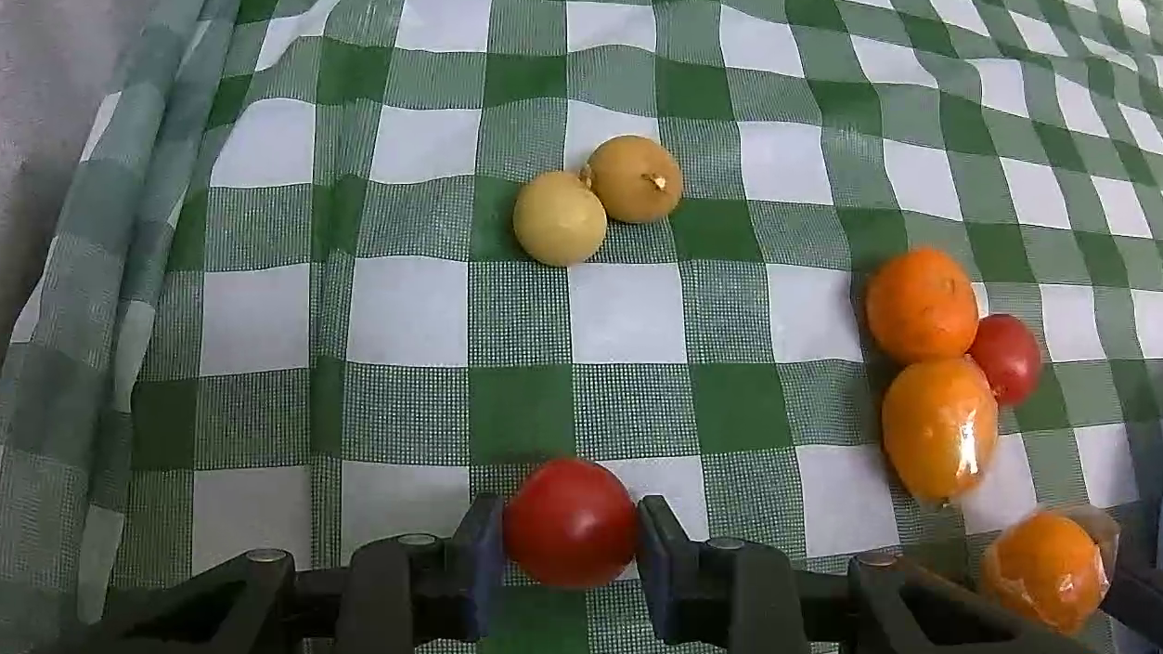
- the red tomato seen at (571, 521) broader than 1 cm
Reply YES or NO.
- YES
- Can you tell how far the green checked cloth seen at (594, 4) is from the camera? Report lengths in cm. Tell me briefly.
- I'd say 24.0 cm.
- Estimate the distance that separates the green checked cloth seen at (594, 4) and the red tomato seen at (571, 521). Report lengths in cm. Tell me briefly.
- Looks like 19.4 cm.
